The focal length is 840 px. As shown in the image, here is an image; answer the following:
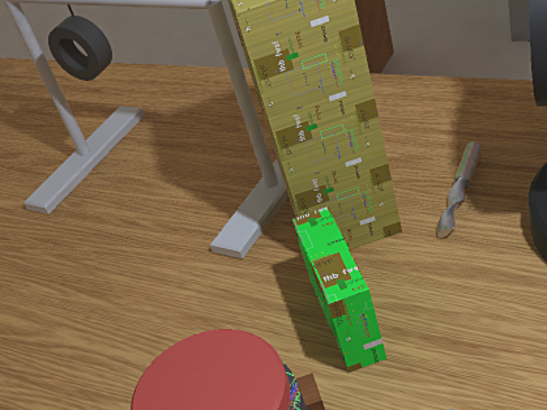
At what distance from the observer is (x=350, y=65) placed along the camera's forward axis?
1.825ft

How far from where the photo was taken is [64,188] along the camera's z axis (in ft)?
2.626

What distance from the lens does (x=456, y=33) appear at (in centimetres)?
266.0

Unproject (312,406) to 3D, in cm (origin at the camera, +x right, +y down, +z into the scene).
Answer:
(2.4, 12.6, 52.5)

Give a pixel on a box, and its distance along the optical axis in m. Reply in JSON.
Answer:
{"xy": [340, 289], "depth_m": 0.527}

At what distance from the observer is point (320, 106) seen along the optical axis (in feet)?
1.870

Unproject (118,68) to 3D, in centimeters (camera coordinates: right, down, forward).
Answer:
(-18.2, -16.0, 98.2)

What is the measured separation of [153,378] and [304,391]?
0.132 meters

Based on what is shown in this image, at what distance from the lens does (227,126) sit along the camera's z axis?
830mm

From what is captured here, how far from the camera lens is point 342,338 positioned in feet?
1.778

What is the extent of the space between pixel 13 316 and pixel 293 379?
1.127 feet

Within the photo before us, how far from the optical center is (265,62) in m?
0.541

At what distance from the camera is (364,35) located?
8.053 ft
